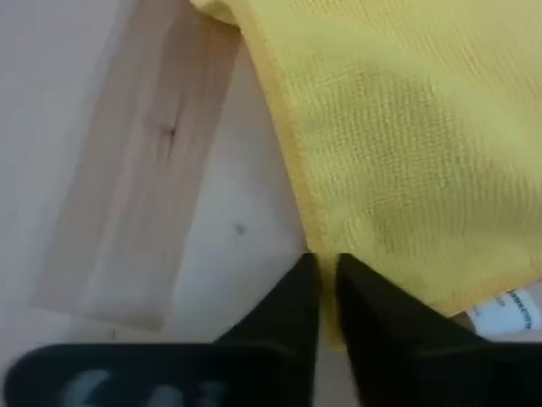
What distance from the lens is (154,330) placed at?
9.3 cm

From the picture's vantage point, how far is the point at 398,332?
60mm

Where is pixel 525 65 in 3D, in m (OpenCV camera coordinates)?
(0.085, -0.046, 0.117)

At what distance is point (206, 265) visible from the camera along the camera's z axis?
0.097m

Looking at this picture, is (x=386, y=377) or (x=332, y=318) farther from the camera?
(x=332, y=318)

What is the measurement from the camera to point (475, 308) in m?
0.109

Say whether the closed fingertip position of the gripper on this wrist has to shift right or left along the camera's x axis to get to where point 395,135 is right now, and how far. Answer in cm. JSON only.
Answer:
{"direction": "right", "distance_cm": 2.0}

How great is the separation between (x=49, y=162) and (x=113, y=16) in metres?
0.047

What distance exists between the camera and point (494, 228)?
108 mm

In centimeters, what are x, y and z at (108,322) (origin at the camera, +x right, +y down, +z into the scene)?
(-4.1, 3.0, 9.3)

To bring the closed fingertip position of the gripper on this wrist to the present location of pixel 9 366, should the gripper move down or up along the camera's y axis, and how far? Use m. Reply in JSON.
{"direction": "down", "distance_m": 0.019}

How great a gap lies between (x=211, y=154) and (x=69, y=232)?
42mm

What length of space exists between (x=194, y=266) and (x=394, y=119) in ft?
0.230

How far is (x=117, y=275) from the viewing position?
0.096m

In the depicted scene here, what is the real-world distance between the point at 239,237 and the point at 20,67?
0.258 ft

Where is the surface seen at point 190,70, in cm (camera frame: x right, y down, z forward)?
(-2.4, -3.9, 10.9)

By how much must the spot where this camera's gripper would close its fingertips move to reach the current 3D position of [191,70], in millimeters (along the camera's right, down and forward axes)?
(-39, -59, 0)

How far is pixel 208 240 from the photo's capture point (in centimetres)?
9.9

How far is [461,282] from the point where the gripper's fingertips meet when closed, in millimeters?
43

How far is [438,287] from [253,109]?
77mm

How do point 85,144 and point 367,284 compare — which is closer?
point 367,284

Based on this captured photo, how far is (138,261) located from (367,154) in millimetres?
70

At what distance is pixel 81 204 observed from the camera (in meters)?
0.099

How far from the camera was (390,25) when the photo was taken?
0.116m
